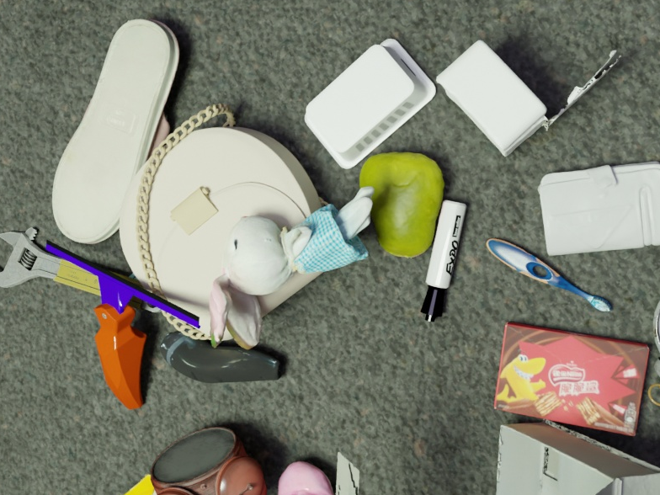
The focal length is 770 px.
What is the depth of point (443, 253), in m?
0.784
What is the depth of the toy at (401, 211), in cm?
79.5
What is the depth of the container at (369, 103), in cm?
80.3
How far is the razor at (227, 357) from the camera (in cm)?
87.4
